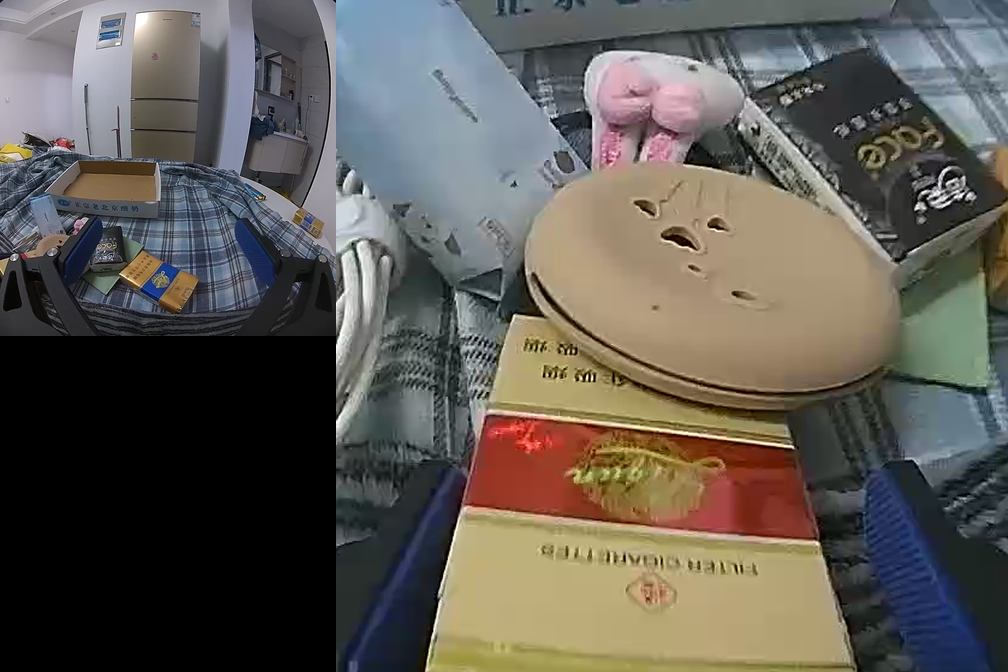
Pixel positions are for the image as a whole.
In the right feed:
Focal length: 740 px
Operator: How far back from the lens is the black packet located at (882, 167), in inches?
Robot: 7.2
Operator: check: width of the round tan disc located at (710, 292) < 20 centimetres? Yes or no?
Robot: yes
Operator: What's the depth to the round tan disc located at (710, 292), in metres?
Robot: 0.129
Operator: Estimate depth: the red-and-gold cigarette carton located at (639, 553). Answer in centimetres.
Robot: 9.3
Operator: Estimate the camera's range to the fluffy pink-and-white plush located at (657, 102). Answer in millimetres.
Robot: 194
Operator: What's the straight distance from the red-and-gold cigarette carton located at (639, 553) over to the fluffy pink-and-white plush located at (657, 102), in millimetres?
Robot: 131
